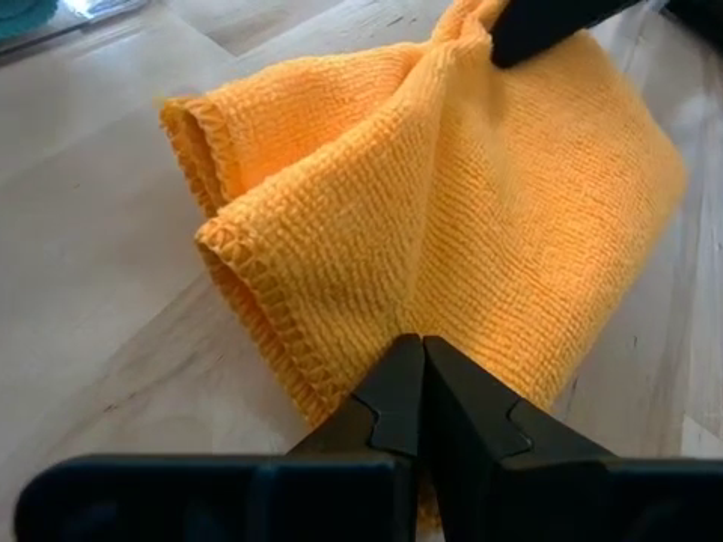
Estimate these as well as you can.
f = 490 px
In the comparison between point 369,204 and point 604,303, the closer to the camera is point 369,204.
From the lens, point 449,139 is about 13.5 cm away.
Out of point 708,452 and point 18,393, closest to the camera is point 18,393.
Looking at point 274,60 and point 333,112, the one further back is point 274,60.
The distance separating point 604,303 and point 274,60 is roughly 12.8 cm.
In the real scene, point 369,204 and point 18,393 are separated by 7.5 cm, point to point.
